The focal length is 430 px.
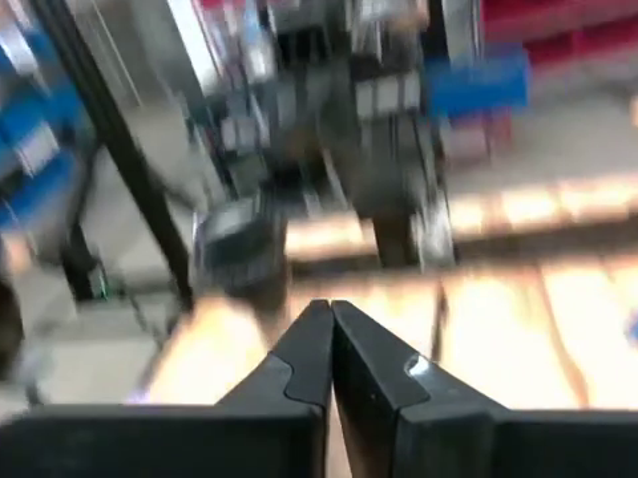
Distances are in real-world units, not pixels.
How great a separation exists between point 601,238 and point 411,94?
423mm

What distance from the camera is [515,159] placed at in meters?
2.565

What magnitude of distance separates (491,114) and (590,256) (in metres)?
2.183

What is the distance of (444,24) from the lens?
3058 mm

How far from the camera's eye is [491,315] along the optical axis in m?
0.552

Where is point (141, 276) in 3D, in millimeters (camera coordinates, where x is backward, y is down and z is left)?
(-817, 75, 350)

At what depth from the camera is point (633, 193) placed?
681mm

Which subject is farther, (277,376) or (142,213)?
(142,213)

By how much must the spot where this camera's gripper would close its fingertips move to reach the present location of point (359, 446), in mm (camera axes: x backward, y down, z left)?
(31, 19, -4)

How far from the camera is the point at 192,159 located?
131.79 inches

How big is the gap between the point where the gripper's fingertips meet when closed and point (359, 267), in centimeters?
57.7

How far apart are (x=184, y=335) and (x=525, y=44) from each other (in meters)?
3.124

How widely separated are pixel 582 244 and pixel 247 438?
0.675m

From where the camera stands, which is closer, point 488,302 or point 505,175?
point 488,302

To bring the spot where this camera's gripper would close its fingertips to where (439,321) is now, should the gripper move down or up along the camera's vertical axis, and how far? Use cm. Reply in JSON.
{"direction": "down", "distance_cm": 8.9}

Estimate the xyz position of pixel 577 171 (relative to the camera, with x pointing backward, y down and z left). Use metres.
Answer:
(-2.297, -0.349, -1.341)

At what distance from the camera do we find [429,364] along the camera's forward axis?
0.071 m

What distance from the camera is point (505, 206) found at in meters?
0.741

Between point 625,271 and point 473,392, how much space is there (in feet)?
2.007

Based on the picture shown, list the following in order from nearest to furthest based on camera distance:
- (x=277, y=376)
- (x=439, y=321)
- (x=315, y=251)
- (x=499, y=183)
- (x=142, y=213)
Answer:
(x=277, y=376) → (x=439, y=321) → (x=142, y=213) → (x=315, y=251) → (x=499, y=183)

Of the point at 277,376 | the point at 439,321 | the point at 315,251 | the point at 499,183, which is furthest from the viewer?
the point at 499,183

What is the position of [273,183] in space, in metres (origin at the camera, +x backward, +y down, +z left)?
(-2.695, -0.349, 0.294)

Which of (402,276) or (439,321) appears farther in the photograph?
(402,276)

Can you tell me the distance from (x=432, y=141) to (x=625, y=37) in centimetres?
135.4

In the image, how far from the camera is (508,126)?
8.608 ft

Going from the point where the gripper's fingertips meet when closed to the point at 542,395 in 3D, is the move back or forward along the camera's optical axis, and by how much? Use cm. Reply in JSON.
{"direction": "forward", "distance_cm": 33.9}

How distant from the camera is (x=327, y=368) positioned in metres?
0.069
